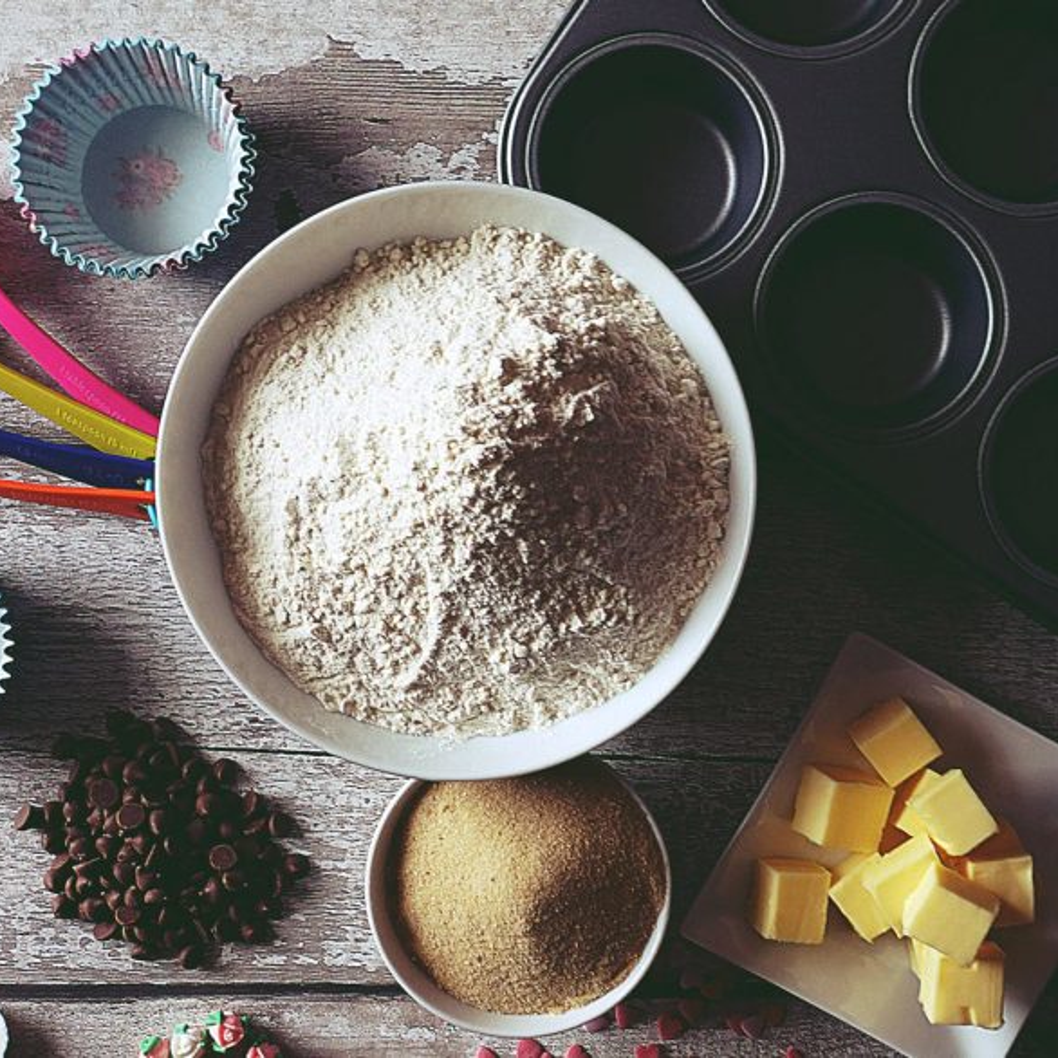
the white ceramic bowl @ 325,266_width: 15.5 cm
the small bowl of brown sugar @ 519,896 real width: 8.6 cm
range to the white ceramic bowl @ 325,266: 38.4 cm
